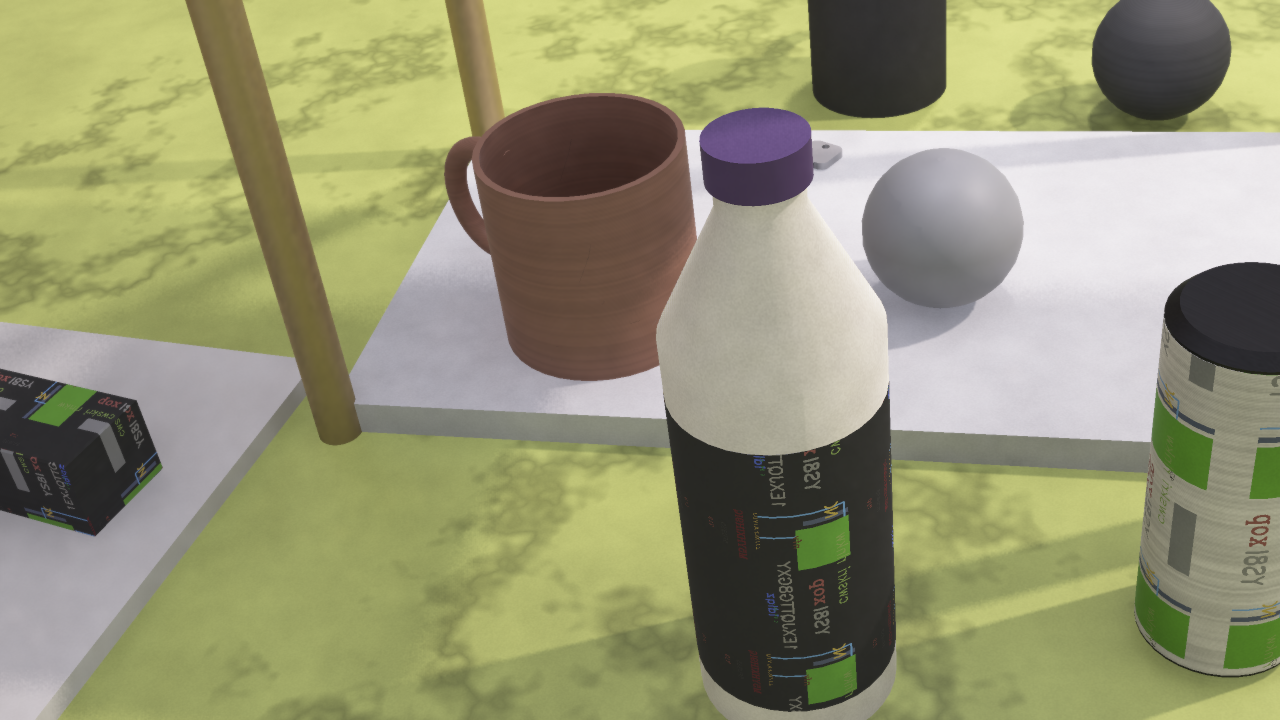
Q1. Find which of the bottle at (780, 439) and the mug at (585, 248) lies farther from the camera.
A1. the mug

Q2. What depth would a depth sensor at the camera report for the ball at (942, 228)?
A2. about 63.4 centimeters

Q3. What distance is there between the ball at (942, 228) and the point at (1211, 161)?
A3. about 19.0 centimeters

Q4. distance camera the point at (1211, 161)
A4. about 74.6 centimeters

Q5. Which has more distance from the camera: the point at (1182, 337) or the point at (673, 158)?
A5. the point at (673, 158)

Q6. The point at (668, 480) closer than 100 centimeters to the lens? Return a boolean.
A6. true

Q7. Is the point at (833, 299) or the point at (266, 653) the nearer one?
A7. the point at (833, 299)

Q8. Give me the depth of the point at (904, 422).
A8. about 62.2 centimeters

